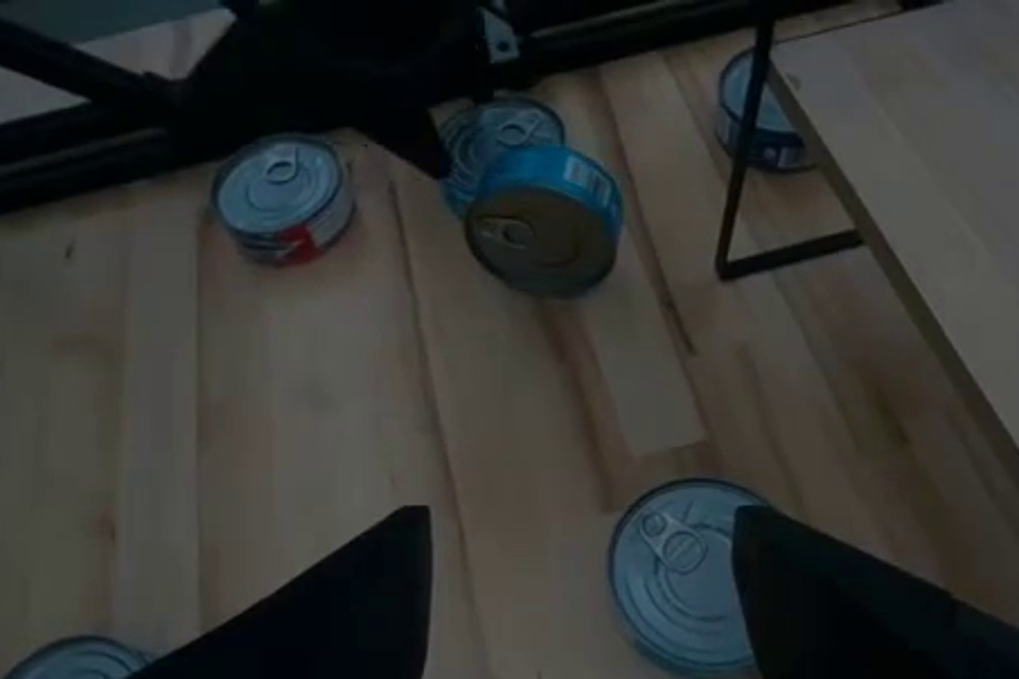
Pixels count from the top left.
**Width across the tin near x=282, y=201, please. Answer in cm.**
8.0 cm

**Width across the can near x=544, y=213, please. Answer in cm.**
7.9 cm

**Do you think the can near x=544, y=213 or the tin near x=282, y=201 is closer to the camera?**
The can

